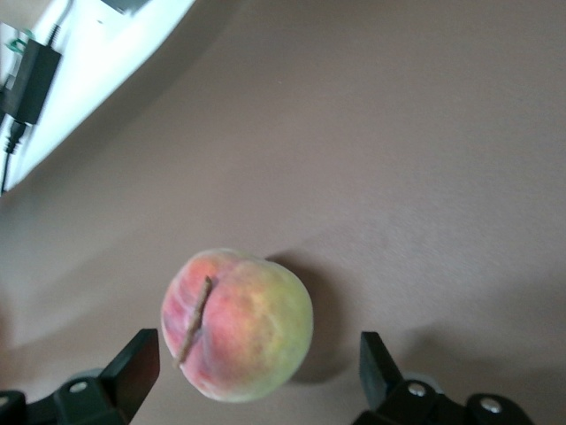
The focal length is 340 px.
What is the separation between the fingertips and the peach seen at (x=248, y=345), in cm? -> Roughly 1.2 cm.
